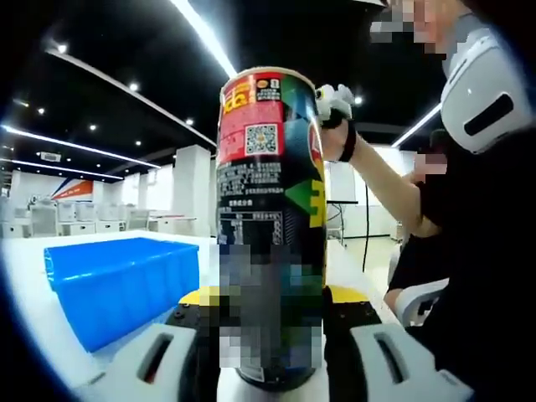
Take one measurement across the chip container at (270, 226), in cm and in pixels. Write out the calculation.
Real size: about 5.7 cm
Edges: (216, 228), (325, 228)
Size in pixels = 325 - 216 = 109 px
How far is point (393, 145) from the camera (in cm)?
388.2
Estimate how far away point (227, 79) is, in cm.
221.0
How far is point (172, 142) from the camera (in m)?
3.97
